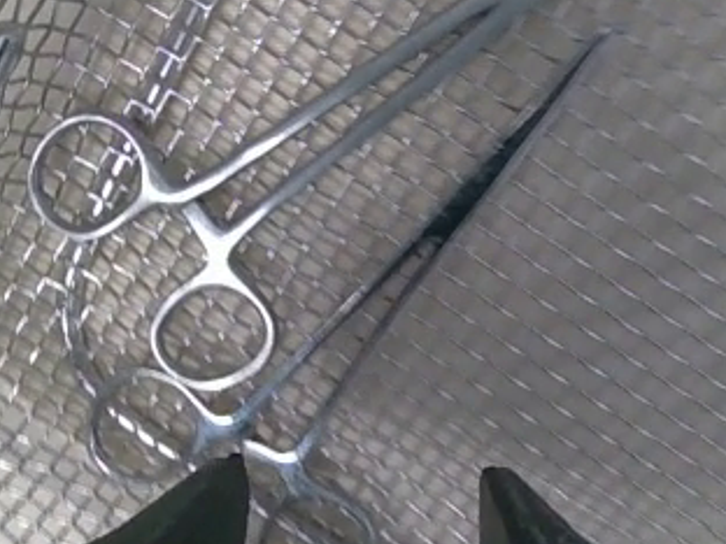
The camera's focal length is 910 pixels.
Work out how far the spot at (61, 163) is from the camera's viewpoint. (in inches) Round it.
7 in
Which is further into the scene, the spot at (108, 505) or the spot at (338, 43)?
The spot at (108, 505)
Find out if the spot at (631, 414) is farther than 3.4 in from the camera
Yes
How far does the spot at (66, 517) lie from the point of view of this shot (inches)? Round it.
8 in
